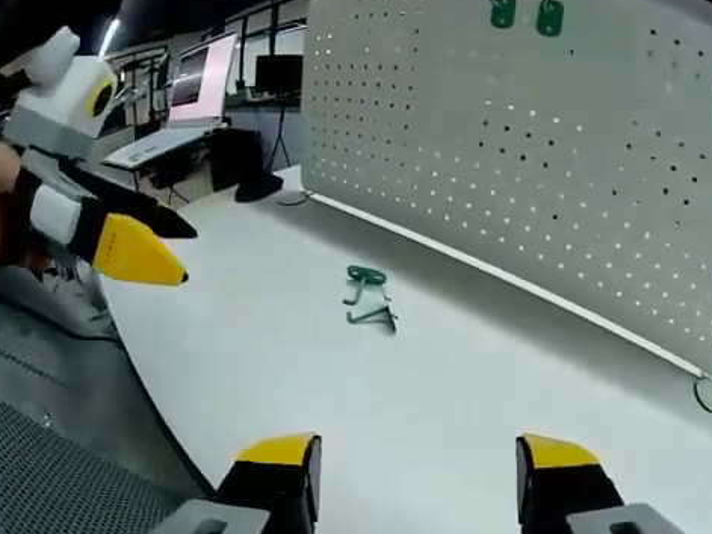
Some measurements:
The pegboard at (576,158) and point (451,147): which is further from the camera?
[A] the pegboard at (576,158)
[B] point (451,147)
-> B
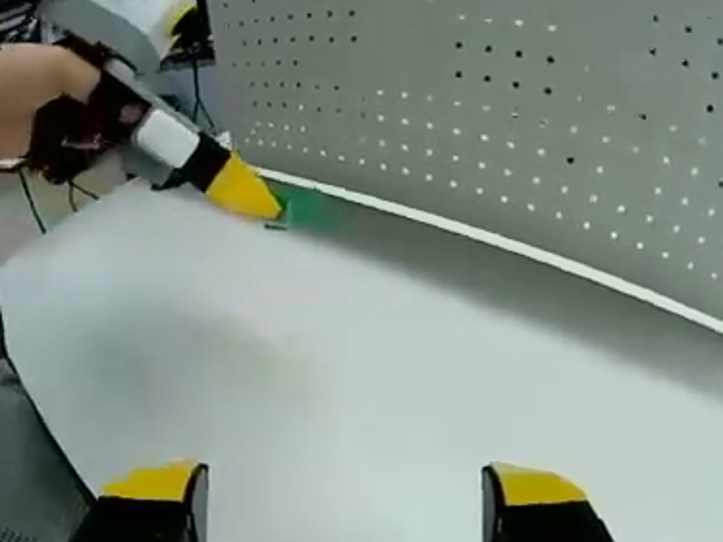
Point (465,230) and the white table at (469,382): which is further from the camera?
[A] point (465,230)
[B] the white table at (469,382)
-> A
